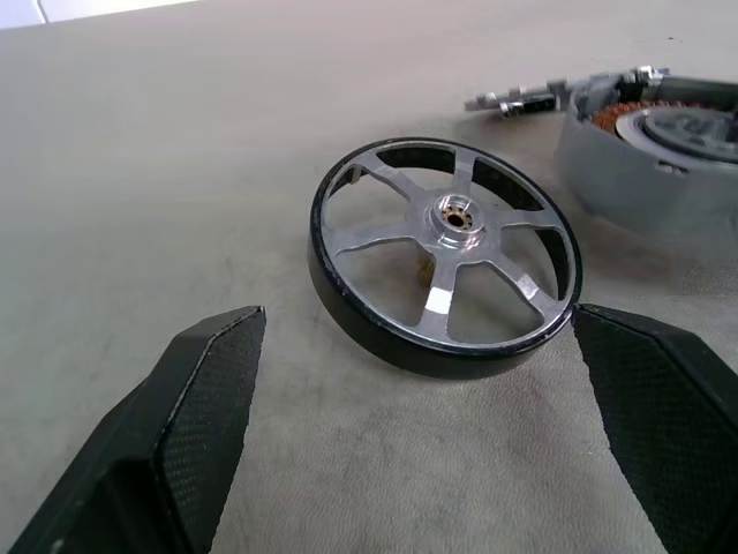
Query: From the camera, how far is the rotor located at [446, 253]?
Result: 109mm
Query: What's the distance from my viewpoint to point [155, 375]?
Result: 67mm
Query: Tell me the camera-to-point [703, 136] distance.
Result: 129mm
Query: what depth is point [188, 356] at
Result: 71mm
